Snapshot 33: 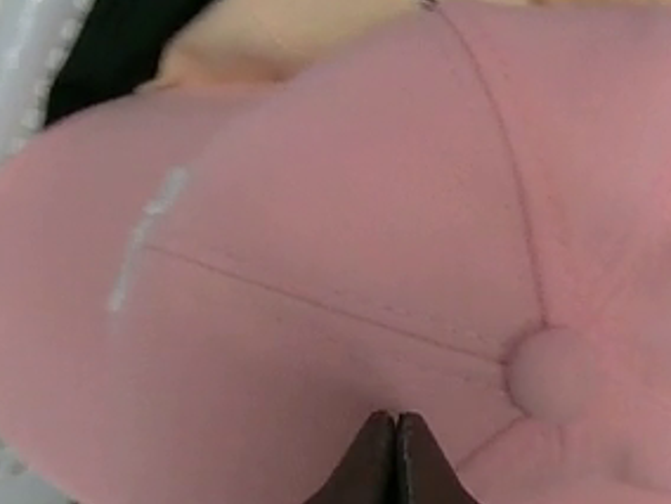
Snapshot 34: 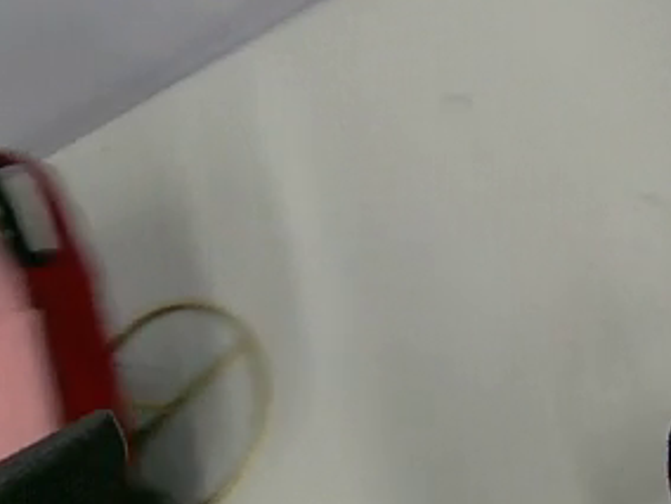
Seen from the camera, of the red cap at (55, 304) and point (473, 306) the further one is point (473, 306).
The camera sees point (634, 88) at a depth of 0.52 m.
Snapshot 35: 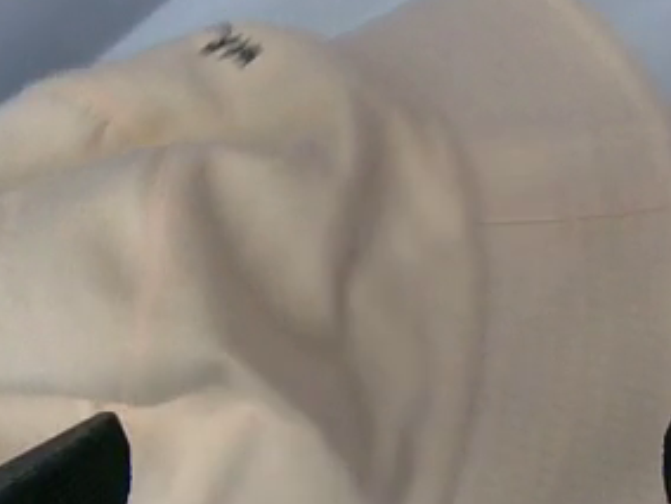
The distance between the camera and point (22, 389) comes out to 0.23 m.
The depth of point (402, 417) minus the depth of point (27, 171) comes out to -0.04 m.
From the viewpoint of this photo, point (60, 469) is 0.12 m away.
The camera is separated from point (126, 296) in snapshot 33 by 0.19 m.
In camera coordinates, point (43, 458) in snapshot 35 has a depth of 0.12 m.
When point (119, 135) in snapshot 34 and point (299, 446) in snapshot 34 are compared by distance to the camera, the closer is point (299, 446) in snapshot 34.
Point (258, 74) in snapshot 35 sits 0.28 m from the camera.
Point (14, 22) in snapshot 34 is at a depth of 0.62 m.
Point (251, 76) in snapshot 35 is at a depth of 0.28 m.
